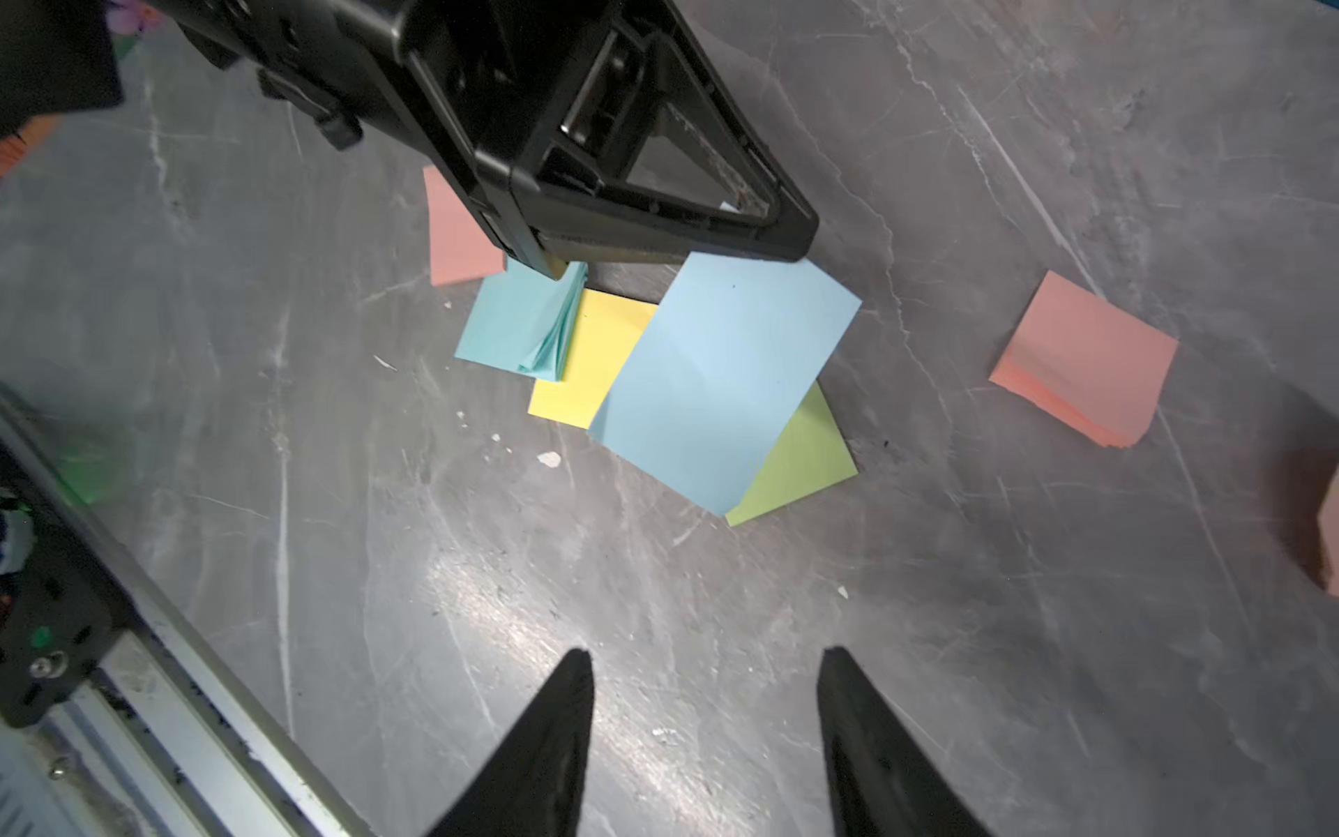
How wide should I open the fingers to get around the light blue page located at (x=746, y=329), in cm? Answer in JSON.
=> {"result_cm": 4.9}
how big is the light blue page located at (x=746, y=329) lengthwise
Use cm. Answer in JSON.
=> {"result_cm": 7.0}
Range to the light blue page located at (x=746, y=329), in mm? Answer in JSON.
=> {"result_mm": 139}
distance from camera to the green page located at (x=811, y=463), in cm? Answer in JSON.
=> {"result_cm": 26.0}
